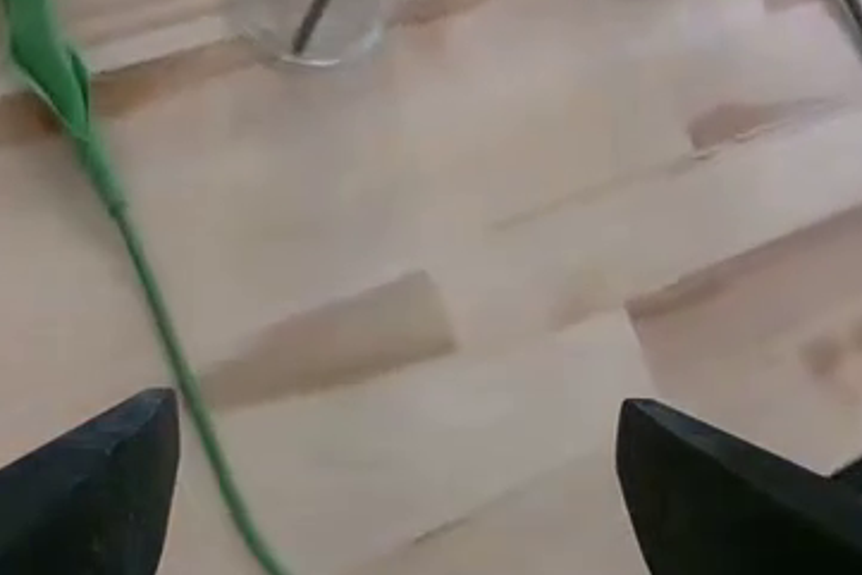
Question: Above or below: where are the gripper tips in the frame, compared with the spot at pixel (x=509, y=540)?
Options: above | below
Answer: above

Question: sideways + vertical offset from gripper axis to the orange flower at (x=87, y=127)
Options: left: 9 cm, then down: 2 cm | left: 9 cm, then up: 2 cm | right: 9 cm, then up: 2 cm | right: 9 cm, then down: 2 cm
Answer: left: 9 cm, then up: 2 cm

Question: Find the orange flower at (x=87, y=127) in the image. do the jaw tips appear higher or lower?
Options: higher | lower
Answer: lower

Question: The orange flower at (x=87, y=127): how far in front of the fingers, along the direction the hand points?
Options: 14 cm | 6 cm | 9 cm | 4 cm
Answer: 14 cm

